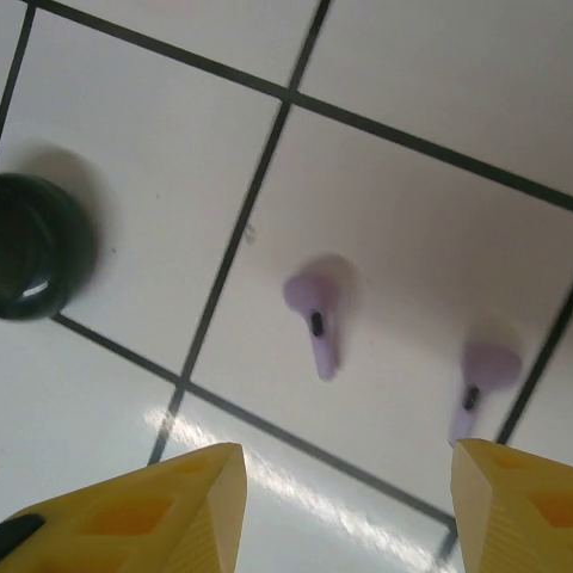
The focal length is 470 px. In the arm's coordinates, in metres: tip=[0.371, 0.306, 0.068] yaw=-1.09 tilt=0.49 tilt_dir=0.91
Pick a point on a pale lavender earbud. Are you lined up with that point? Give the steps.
Pale lavender earbud: at (309, 293)
Where the gripper would land: (383, 399)
Offset right in the image ≈ -0.022 m
Offset up in the image ≈ 0.033 m
Image right, in the arm's axes = (cos(yaw), sin(yaw)) = (cos(-1.09), sin(-1.09)) = (0.462, -0.887)
Image up, in the arm's axes = (-sin(yaw), cos(yaw)) = (0.887, 0.462)
Move = offset right × image right + offset up × image up = -0.022 × (0.462, -0.887) + 0.033 × (0.887, 0.462) = (0.019, 0.035) m
New position = tip + move = (0.371, 0.306) + (0.019, 0.035) = (0.390, 0.341) m
Distance to move = √(0.019² + 0.035²) = 0.040 m
Lined up (within 0.02 m)? 0.040 ≥ 0.02, so no
